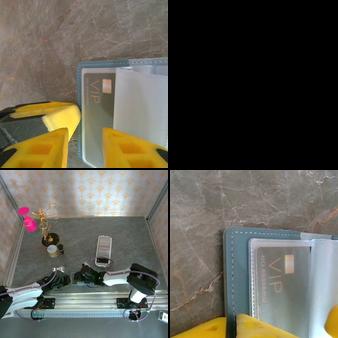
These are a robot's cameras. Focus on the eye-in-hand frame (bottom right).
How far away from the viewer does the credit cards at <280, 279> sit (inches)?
4.4in.
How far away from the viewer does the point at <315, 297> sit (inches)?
5.3in.
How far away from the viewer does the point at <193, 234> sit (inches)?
3.3in.
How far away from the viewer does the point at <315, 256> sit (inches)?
5.4in.
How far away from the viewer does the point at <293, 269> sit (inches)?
4.7in.
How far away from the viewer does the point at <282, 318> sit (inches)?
4.5in.
